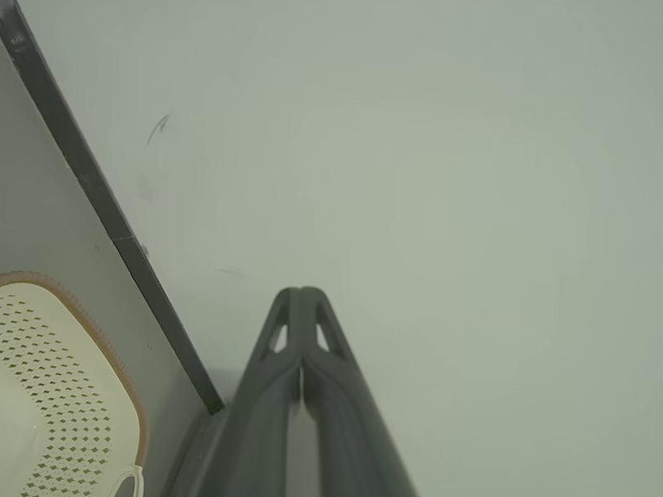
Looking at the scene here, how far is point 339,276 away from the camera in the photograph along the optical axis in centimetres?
66.8

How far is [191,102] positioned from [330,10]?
8.40 inches

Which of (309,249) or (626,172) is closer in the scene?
(626,172)

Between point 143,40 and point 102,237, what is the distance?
0.339m

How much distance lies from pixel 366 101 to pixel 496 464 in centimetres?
77.5

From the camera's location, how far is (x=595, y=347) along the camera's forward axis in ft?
2.214

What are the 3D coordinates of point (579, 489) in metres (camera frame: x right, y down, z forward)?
(0.512, 0.499, 0.844)

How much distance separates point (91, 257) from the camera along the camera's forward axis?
24.86 inches

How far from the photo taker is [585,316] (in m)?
0.646

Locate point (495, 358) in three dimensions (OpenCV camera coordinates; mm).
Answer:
(280, 188, 704)

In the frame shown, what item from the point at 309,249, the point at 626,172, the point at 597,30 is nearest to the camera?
the point at 597,30

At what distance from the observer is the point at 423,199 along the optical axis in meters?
0.571

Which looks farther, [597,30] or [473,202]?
[473,202]

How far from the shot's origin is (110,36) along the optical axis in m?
0.477

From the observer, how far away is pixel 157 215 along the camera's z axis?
63.8 centimetres

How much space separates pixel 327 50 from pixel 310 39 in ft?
0.078

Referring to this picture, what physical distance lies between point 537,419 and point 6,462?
83.8 centimetres

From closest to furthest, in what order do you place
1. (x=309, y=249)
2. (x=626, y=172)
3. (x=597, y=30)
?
(x=597, y=30), (x=626, y=172), (x=309, y=249)

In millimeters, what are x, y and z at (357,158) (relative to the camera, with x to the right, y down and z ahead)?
(36, -121, 546)

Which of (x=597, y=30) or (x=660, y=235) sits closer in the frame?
(x=597, y=30)

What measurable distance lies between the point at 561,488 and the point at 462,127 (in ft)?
2.622

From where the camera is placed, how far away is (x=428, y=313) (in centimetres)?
68.9

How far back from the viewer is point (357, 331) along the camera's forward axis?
0.725 m
